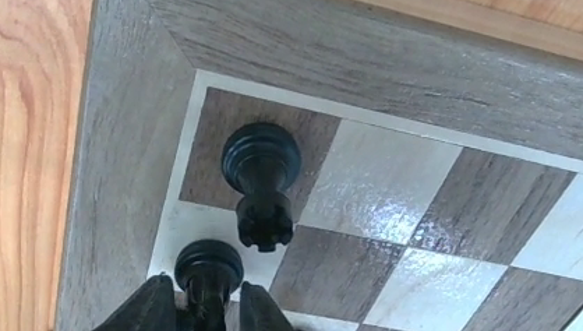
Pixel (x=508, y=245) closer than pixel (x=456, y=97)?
No.

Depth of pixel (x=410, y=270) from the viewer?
Around 161 mm.

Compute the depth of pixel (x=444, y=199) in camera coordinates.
Around 149 mm.

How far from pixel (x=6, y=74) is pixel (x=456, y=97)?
Around 107 mm.

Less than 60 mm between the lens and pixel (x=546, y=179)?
No.

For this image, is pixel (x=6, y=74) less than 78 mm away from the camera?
No.

